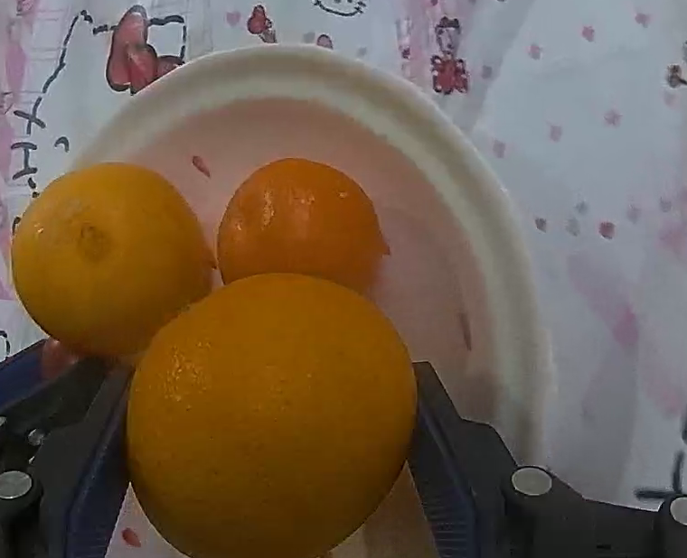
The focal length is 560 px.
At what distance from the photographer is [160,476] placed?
90 mm

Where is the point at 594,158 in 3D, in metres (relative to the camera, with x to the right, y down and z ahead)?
(0.060, -0.027, 0.121)

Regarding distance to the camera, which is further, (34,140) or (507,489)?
(34,140)

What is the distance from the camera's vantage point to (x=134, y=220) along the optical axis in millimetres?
144

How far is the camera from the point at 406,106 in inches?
5.06

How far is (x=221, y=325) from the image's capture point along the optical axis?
9.8 cm

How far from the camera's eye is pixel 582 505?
0.075 metres

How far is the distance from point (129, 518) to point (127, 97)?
0.165 metres

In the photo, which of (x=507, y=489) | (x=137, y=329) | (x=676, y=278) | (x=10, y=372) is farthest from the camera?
(x=10, y=372)

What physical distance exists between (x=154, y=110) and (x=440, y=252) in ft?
0.353

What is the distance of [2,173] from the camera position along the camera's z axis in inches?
8.71

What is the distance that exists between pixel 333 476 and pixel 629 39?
0.119 m

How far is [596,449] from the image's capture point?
0.371 feet

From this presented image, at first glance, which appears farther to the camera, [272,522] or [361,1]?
[361,1]

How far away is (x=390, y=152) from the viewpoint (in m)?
0.136

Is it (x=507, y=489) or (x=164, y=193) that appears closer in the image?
(x=507, y=489)

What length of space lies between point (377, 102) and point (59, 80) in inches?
6.71

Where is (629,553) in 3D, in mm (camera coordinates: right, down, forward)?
(45, 42, 70)

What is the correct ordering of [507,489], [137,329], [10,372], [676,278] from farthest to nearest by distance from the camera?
[10,372]
[137,329]
[676,278]
[507,489]

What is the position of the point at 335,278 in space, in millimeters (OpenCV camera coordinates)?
(-2, 0, 134)

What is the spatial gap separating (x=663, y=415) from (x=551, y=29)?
0.096 meters

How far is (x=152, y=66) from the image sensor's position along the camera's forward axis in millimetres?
198
